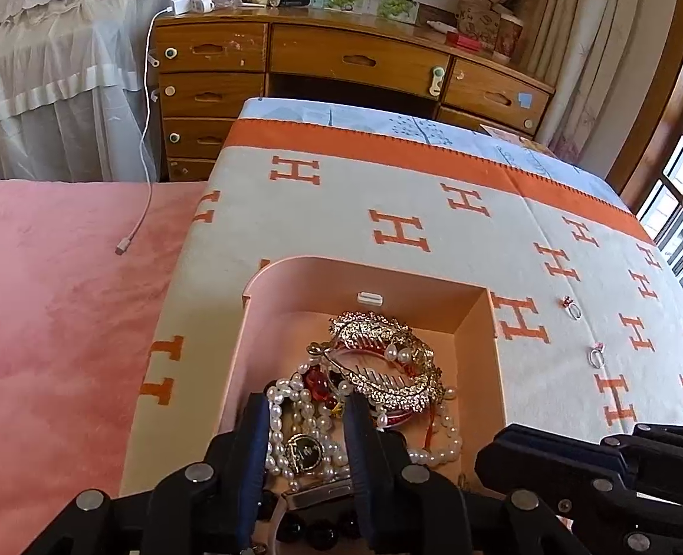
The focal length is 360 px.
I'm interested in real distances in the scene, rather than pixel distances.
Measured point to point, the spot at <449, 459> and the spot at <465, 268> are 16.0 cm apart.
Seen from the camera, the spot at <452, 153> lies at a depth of 43.2 cm.
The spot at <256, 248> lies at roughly 25.7 cm from the camera.
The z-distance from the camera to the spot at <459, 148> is 45.2 cm.
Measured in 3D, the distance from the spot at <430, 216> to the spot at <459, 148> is 19.2 cm.
